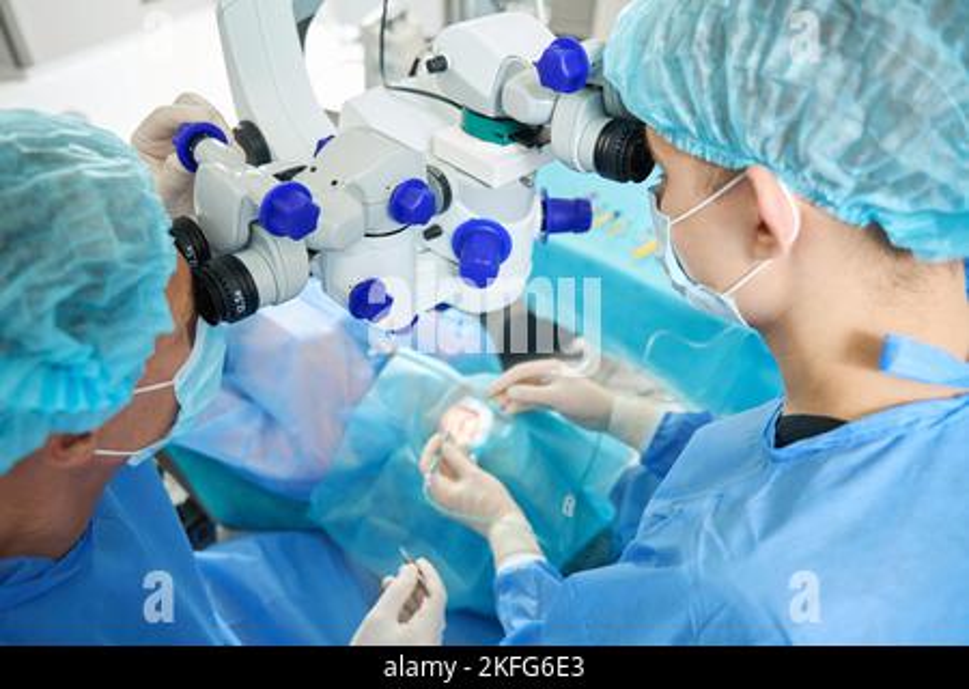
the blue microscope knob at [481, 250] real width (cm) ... 5.3
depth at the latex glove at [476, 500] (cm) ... 115.5
